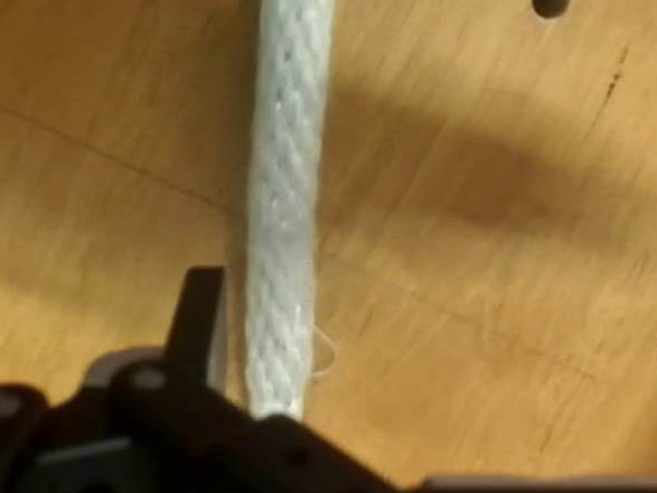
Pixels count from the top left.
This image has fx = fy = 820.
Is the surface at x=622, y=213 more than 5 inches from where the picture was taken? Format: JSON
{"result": true}
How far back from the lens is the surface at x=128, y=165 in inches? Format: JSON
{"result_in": 7.6}
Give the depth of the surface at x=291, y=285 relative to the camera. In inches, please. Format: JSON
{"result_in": 7.7}
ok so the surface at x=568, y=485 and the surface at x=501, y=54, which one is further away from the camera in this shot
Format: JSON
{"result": "surface at x=501, y=54"}
